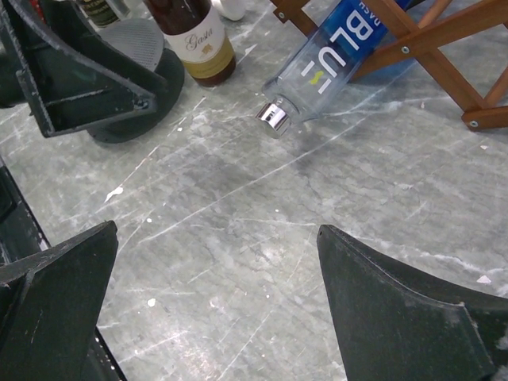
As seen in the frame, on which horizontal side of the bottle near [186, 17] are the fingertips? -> Right.
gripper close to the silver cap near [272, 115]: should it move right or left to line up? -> Right.
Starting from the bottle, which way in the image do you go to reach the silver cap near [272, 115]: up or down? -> Down.
